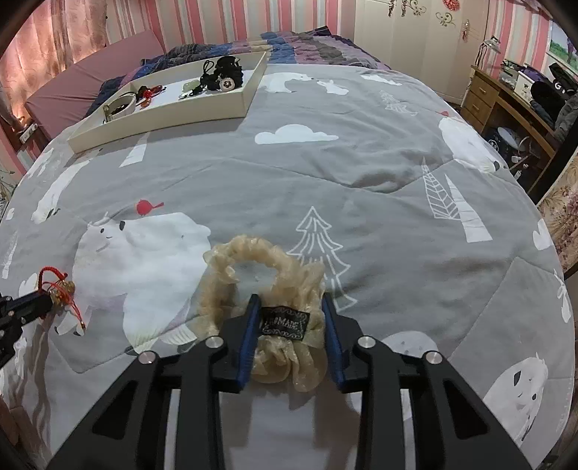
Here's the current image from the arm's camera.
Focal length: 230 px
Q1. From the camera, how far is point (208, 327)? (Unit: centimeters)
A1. 11 cm

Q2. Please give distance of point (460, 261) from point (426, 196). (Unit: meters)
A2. 0.06 m

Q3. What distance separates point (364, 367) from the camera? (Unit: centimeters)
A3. 7 cm

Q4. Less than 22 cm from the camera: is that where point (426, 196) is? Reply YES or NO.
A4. YES

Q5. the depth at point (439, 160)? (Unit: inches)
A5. 8 in

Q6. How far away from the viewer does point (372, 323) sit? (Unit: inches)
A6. 5 in

